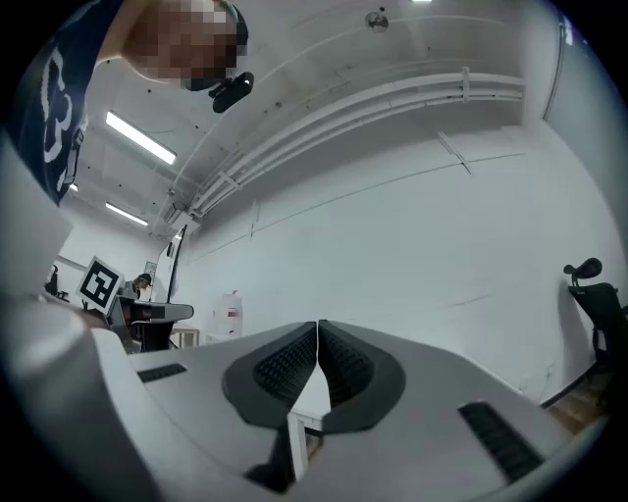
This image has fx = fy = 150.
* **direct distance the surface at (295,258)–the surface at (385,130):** 1.83 m.
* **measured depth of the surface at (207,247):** 2.64 m.
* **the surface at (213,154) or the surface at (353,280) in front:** The surface at (353,280).
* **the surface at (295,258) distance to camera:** 1.40 m.
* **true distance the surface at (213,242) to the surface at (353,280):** 2.74 m.
